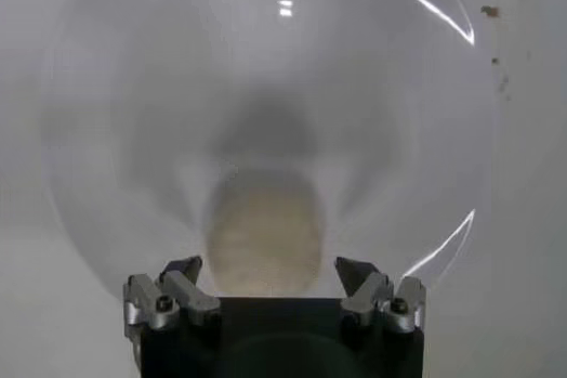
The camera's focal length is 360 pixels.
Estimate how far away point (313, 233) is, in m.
0.265
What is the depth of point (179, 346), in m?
0.135
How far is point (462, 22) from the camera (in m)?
0.266
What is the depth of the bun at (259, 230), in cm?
26.8
